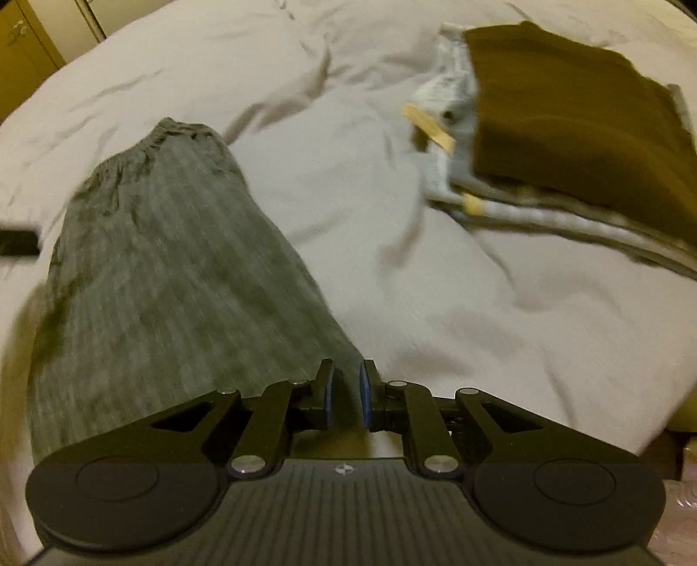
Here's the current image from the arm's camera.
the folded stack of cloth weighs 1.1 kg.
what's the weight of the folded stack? 1.1 kg
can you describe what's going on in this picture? a black two-fingered gripper is reaching over a rumpled pale sheet or cover. a grey-green piece of fabric is spread out on the left, and a stack of folded cloth with a brown piece on top sits at the upper right.
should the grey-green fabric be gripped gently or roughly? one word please gently
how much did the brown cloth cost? can't tell from the photo
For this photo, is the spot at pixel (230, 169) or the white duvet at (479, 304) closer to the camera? the white duvet at (479, 304)
